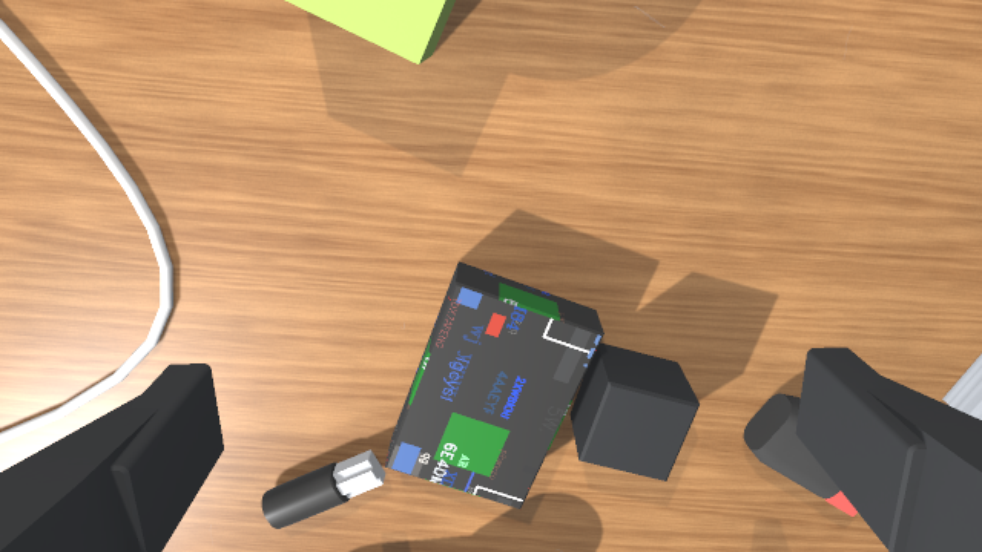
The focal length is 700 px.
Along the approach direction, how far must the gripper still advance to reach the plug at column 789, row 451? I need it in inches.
Roughly 3.7in ahead of the tips.
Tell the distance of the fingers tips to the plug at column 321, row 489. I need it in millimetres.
Roughly 151mm.
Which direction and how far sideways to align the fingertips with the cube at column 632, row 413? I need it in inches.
Best guess: 1.7in to the right.
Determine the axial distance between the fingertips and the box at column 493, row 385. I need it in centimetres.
Something like 9.2cm.
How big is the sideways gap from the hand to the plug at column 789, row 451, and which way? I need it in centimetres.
About 10.1cm to the right.
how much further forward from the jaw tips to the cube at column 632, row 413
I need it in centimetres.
The cube at column 632, row 413 is 8.1cm ahead.
